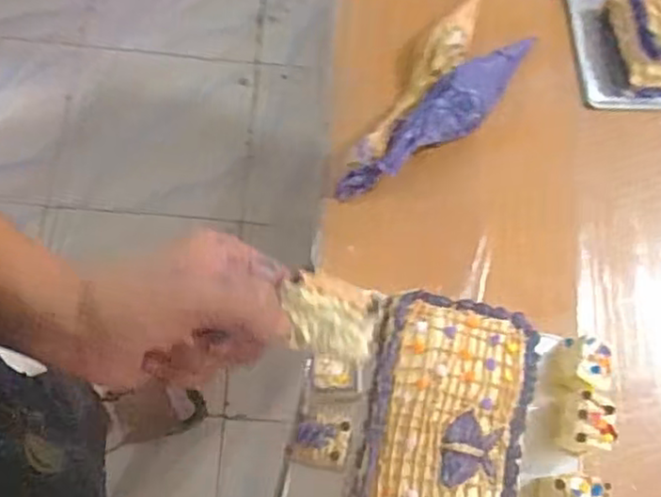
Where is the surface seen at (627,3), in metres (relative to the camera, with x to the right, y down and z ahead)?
(0.279, -0.230, 0.638)

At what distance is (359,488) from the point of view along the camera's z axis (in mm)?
428

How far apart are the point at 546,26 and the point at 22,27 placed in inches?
47.42

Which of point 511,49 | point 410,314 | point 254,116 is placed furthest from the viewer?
point 254,116

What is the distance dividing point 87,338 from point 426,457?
0.24 m

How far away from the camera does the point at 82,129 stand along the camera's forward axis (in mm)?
1419

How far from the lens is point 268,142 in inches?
54.89

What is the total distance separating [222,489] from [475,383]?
85.1 cm

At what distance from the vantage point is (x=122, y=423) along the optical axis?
1.10 metres

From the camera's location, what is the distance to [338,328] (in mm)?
284

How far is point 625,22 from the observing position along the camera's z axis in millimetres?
636

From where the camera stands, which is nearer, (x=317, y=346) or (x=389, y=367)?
(x=317, y=346)

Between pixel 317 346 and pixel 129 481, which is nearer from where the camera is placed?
pixel 317 346

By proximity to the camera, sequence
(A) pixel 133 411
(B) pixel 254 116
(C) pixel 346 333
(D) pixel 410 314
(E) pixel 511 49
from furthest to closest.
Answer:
(B) pixel 254 116
(A) pixel 133 411
(E) pixel 511 49
(D) pixel 410 314
(C) pixel 346 333

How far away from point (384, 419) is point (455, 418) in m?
0.05

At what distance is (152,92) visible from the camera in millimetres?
1453

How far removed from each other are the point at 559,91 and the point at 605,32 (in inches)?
2.64

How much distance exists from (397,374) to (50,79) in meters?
1.26

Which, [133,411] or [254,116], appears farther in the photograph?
[254,116]

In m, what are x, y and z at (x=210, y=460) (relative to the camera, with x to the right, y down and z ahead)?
(-0.219, 0.385, 1.188)

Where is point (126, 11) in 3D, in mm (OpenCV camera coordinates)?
(-473, -548, 1534)

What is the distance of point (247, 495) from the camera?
3.819 feet

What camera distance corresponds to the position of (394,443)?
43.1 centimetres
